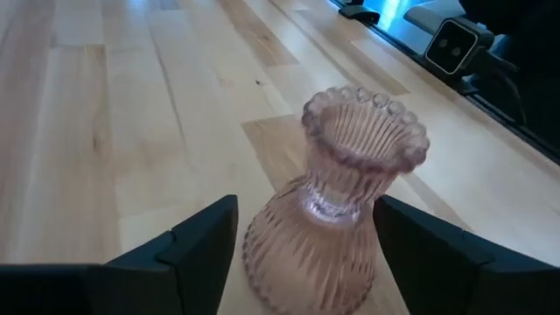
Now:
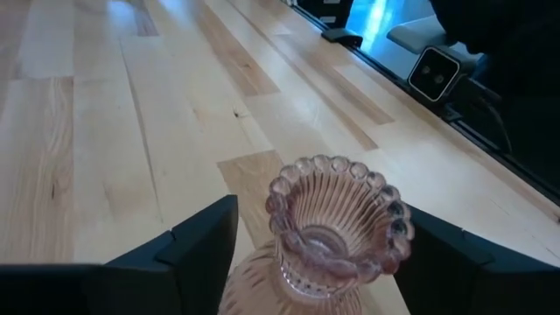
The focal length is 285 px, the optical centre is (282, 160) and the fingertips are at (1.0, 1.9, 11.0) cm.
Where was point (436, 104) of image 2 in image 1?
[452, 77]
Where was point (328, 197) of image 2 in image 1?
[352, 125]
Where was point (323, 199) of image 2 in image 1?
[348, 127]
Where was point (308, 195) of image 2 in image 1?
[334, 122]
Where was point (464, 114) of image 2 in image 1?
[480, 87]
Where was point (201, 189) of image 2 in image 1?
[227, 145]
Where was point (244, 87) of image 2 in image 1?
[264, 57]
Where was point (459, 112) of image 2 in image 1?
[475, 86]
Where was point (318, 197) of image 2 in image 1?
[343, 124]
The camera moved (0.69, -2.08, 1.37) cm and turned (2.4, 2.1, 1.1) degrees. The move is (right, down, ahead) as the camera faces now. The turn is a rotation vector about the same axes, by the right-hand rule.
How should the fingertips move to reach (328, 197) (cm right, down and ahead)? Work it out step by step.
Same point in image 1: (352, 125)
Lens distortion: small
Corrected for the turn = (352, 125) rotated by (-2.4, -2.1, -1.1) degrees = (340, 136)
Shift in y = 136 - 197 = -61 px
Pixels from centre = 136 - 160 = -24 px
Depth = (focal length * move down - pixels from centre * move ahead) / shift = (285 * (-2.08) - (-24) * 1.37) / (-61) = (-592.8 - (-32.88)) / (-61) = -559.92 / (-61) = 9.2 cm
Right of the camera = (x - centre x) * depth / focal length = (328 - 282) * 9.2 / 285 = 1.5 cm
Down from the camera = (y - centre y) * depth / focal length = (197 - 160) * 9.2 / 285 = 1.2 cm
From the fingertips = (right, down, depth) - fingertips = (1.5, 1.2, 9.2) - (1.0, 1.9, 11.0) = (0.5, -0.7, -1.8) cm
Between the fingers? maybe
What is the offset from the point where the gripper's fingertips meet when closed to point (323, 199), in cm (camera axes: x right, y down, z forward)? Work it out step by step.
Same point in image 1: (348, 127)
Lens distortion: small
Corrected for the turn = (348, 127) rotated by (-2.4, -2.1, -1.1) degrees = (336, 138)
Shift in y = 138 - 199 = -61 px
Pixels from centre = 138 - 160 = -22 px
Depth = (focal length * move down - pixels from centre * move ahead) / shift = (285 * (-2.08) - (-22) * 1.37) / (-61) = (-592.8 - (-30.14)) / (-61) = -562.66 / (-61) = 9.2 cm
Right of the camera = (x - centre x) * depth / focal length = (323 - 282) * 9.2 / 285 = 1.3 cm
Down from the camera = (y - centre y) * depth / focal length = (199 - 160) * 9.2 / 285 = 1.3 cm
From the fingertips = (right, down, depth) - fingertips = (1.3, 1.3, 9.2) - (1.0, 1.9, 11.0) = (0.3, -0.6, -1.8) cm
Between the fingers? maybe
